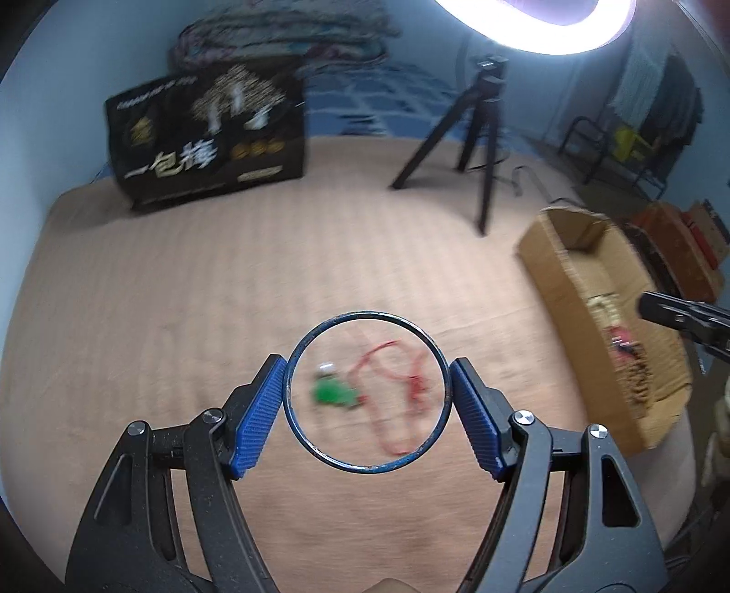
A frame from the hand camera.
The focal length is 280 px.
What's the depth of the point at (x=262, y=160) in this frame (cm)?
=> 27.6 cm
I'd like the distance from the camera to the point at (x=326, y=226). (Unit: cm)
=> 27.4 cm
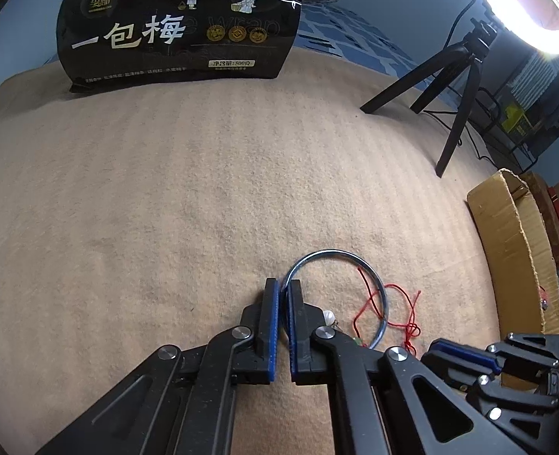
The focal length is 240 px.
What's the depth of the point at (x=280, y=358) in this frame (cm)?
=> 10.9 cm
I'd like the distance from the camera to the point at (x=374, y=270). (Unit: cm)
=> 14.6 cm
